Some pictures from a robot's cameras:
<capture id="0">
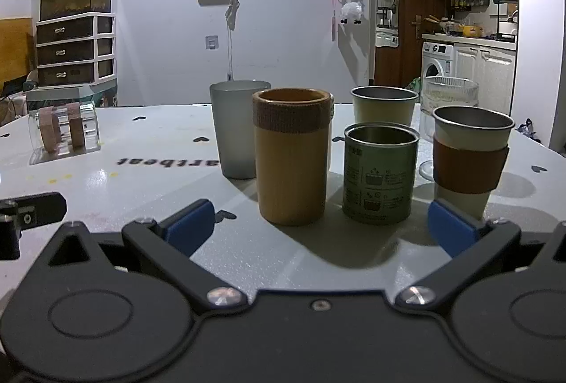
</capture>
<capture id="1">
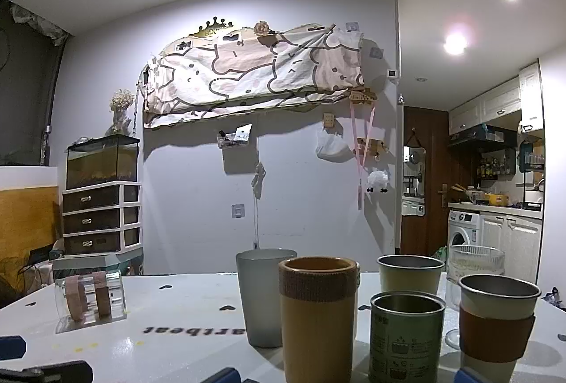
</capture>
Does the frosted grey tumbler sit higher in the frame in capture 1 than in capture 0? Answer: No
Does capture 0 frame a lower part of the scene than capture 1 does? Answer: Yes
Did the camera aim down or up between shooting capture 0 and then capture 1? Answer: Up
